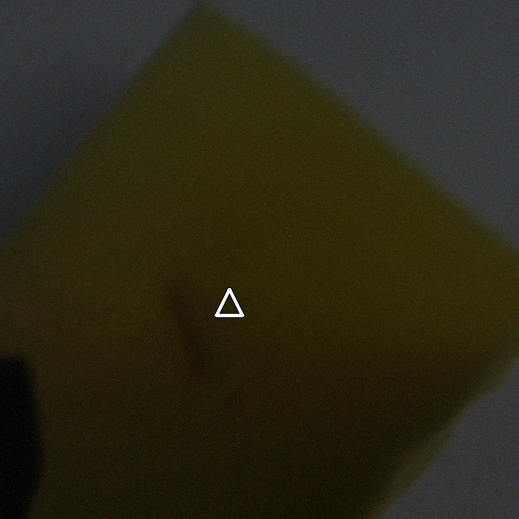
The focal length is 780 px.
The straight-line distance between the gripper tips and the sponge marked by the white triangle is 38 millimeters.
